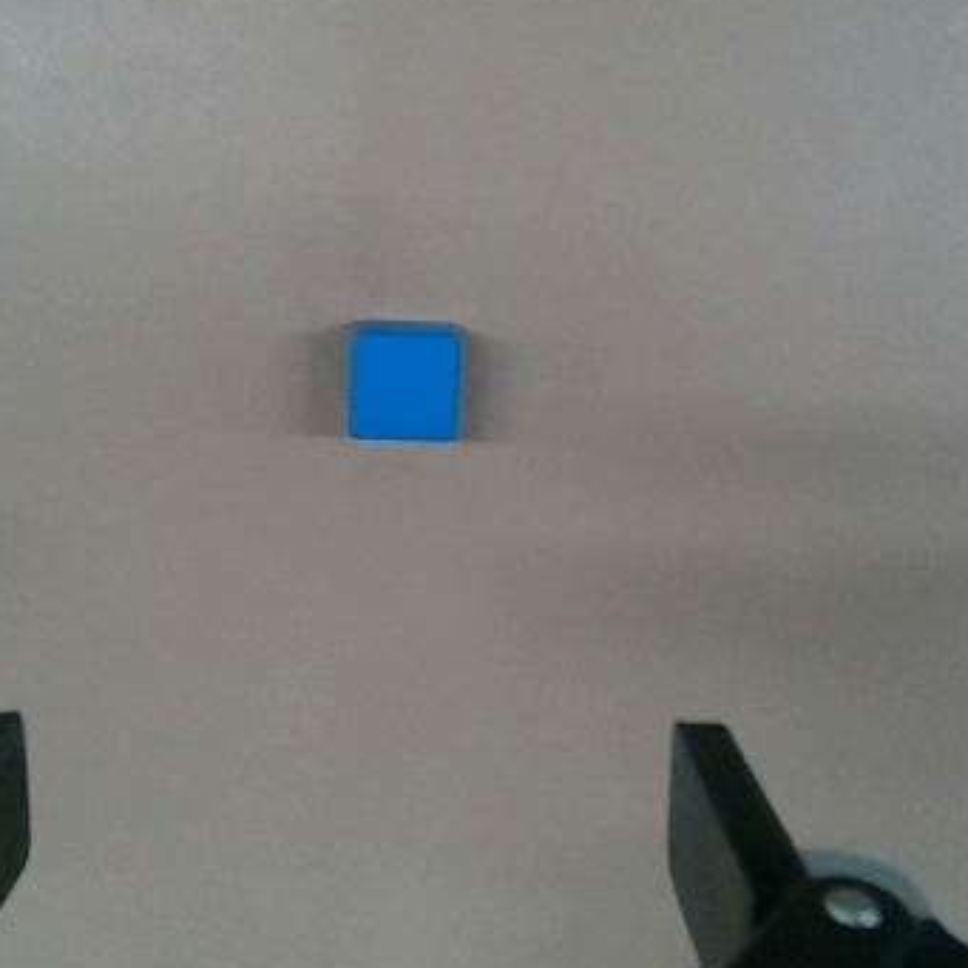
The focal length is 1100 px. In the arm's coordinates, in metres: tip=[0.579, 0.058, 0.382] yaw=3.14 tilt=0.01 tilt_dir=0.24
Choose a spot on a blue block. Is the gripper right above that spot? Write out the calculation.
Blue block: at (404, 359)
Spot straight below the gripper: (409, 392)
Offset right in the picture ≈ -0.002 m
Offset up in the picture ≈ 0.016 m
Picture right, in the arm's axes = (cos(yaw), sin(yaw)) = (cos(3.14), sin(3.14)) = (-1.000, 0.002)
Picture up, in the arm's axes = (-sin(yaw), cos(yaw)) = (-0.002, -1.000)
Move = offset right × picture right + offset up × picture up = -0.002 × (-1.000, 0.002) + 0.016 × (-0.002, -1.000) = (0.002, -0.016) m
New position = tip + move = (0.579, 0.058) + (0.002, -0.016) = (0.581, 0.042) m
Length of the move = √(0.002² + (-0.016)²) = 0.016 m
Lined up (within 0.02 m)? 0.016 < 0.02, so yes
